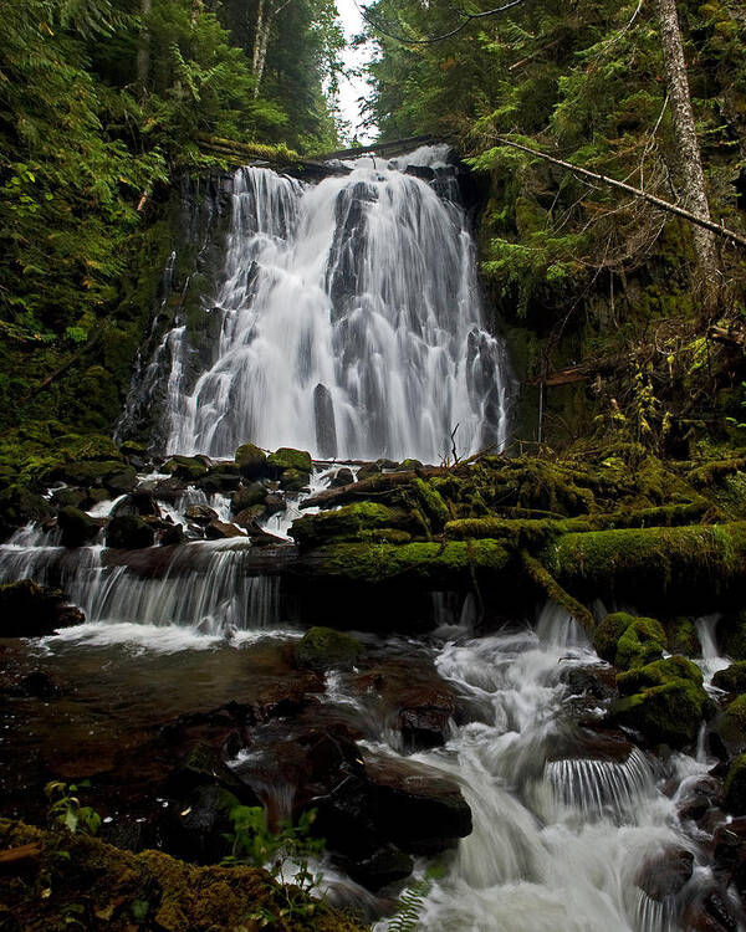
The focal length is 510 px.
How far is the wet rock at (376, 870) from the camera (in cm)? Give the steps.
Opposite edges: (354, 881), (410, 856)
Physical size ~ 32.1 cm
Size in pixels = sqrt((410 - 354)**2 + (881 - 856)**2) = 61 px
Depth = focal length * physical size / size in pixels = 510 * 32.1 / 61 = 268.4 cm
